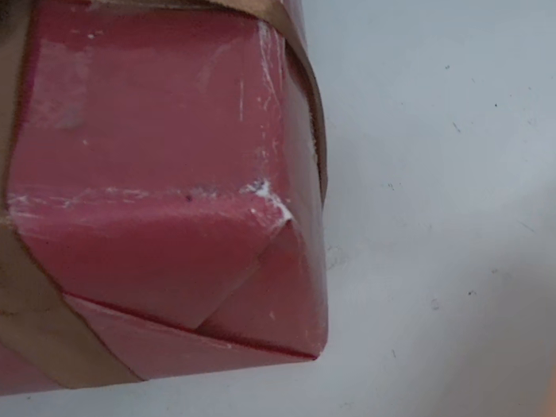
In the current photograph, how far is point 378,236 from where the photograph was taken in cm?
21.9

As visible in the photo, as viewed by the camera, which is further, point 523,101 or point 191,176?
point 523,101

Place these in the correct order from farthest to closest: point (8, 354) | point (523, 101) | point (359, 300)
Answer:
point (523, 101) → point (359, 300) → point (8, 354)

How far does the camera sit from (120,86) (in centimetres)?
16.0

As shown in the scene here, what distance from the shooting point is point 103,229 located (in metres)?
0.14

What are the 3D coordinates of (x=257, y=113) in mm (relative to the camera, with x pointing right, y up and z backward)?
(-3, 21, -152)

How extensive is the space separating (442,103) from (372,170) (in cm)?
5.4

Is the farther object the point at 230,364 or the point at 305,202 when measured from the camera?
the point at 230,364

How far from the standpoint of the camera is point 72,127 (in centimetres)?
15.3

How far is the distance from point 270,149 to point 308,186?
22 millimetres

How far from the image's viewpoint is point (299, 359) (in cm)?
18.7

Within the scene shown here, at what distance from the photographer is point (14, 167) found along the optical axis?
147 millimetres

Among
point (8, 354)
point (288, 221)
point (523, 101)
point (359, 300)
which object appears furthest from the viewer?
point (523, 101)

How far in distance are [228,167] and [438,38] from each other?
193 millimetres

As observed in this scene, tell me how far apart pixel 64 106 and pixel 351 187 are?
110mm

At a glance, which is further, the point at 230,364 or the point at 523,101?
the point at 523,101

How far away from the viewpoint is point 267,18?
17.2 cm

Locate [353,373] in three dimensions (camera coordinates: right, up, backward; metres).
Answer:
(0.024, -0.053, -0.184)

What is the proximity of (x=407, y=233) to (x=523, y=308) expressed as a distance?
0.06 m

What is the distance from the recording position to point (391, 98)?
0.877 feet

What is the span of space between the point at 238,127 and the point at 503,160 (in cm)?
13.9

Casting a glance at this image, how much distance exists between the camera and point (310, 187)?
0.17 metres

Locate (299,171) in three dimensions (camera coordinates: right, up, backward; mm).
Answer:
(7, 9, -155)
